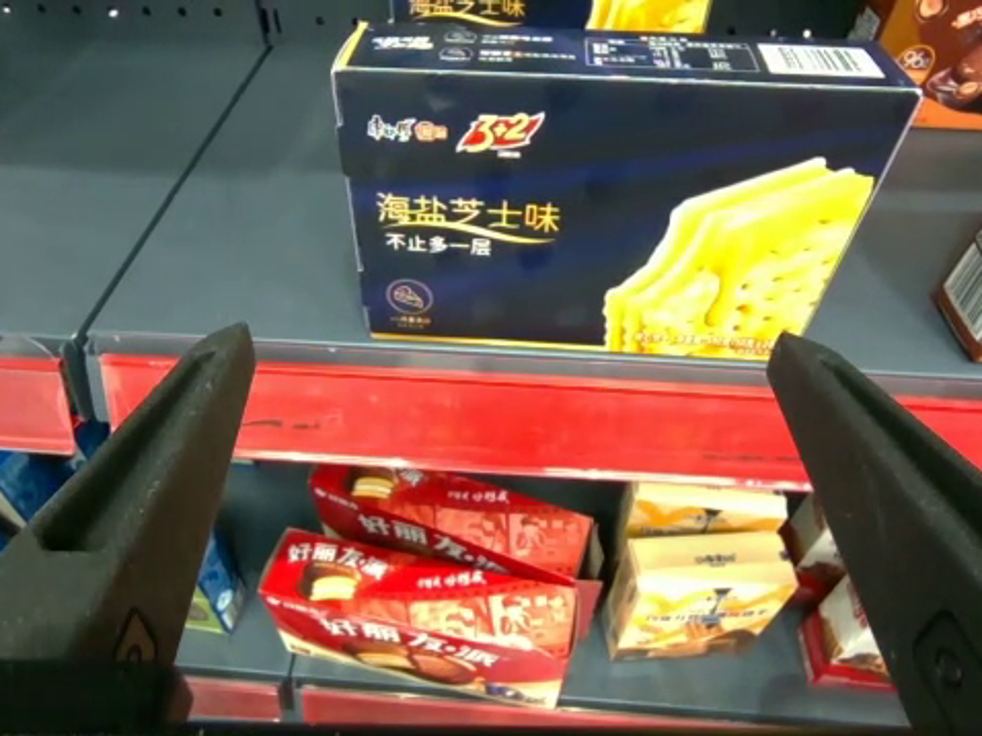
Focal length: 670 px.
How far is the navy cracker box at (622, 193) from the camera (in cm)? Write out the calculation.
Real size ≈ 15.1 cm
Endpoints: (349, 182), (867, 203)
Apparent size = √((867 - 349)² + (203 - 182)²) = 518 px
Distance = focal length × real size / apparent size = 670 × 15.1 / 518 = 19.5 cm
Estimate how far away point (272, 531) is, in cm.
63.4
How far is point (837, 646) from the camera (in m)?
0.508
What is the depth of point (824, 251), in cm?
20.5
